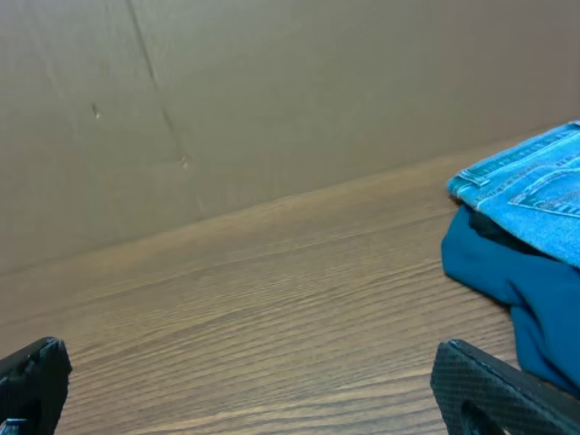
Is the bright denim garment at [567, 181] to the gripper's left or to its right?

right

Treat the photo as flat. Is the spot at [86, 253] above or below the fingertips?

above

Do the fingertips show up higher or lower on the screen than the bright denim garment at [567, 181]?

lower

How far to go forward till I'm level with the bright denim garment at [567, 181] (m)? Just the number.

0.277

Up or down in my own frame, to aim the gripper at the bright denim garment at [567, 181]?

down

